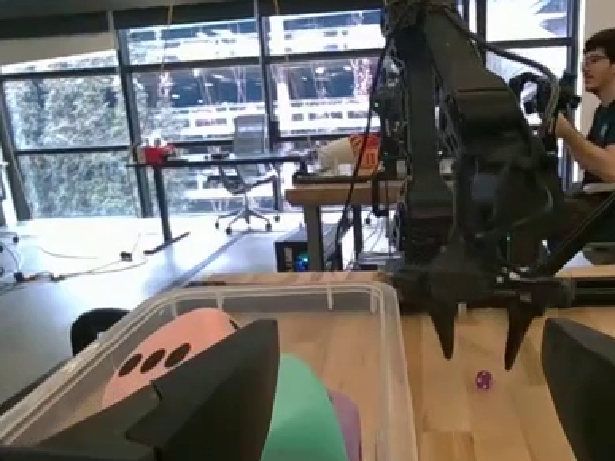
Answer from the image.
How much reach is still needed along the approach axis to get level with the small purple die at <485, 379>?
14.1 in
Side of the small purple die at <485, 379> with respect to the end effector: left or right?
right
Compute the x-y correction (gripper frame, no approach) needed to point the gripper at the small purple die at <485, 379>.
4.2 in right; 9.8 in down
